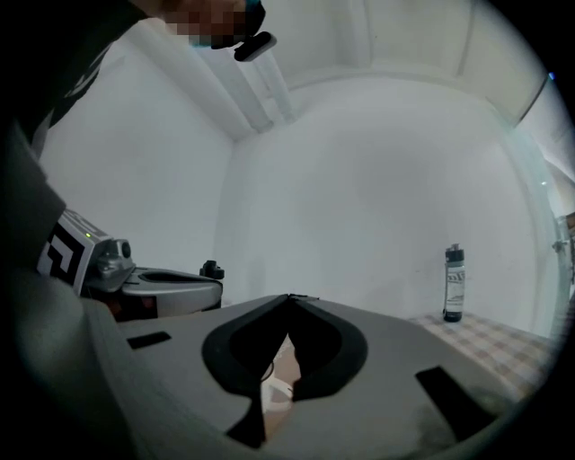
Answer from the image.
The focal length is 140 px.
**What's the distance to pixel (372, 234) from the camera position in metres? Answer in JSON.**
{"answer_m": 0.470}

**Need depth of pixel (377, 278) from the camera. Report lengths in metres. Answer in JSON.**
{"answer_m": 0.427}

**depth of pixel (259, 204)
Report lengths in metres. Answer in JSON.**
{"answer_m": 0.697}

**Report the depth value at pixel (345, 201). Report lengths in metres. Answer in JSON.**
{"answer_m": 0.537}

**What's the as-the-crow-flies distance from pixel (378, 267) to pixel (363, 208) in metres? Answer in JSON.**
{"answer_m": 0.235}

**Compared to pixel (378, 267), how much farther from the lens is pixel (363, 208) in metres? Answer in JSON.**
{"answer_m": 0.068}

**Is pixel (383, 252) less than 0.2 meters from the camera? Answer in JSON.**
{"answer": false}

